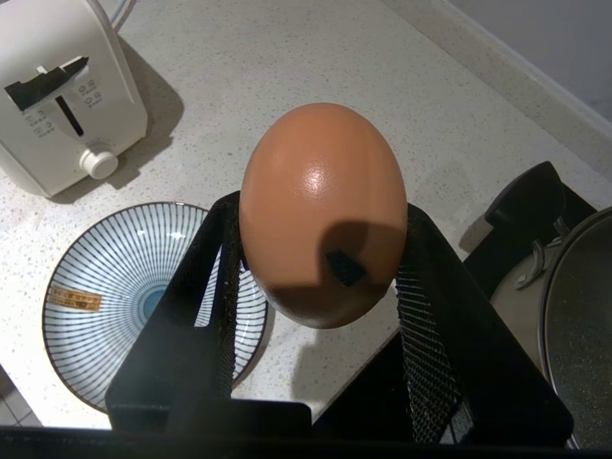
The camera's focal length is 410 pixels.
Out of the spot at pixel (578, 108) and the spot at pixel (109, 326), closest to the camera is the spot at pixel (109, 326).
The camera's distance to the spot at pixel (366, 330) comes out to 0.368 meters.
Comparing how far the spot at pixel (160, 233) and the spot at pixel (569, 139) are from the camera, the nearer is the spot at pixel (160, 233).
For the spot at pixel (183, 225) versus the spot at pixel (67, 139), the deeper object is the spot at pixel (183, 225).
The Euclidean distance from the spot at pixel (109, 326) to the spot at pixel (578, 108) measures 0.521 meters.
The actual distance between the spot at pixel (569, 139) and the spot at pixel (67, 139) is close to 0.514 meters.
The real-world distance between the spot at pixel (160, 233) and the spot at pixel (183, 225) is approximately 0.022 meters.
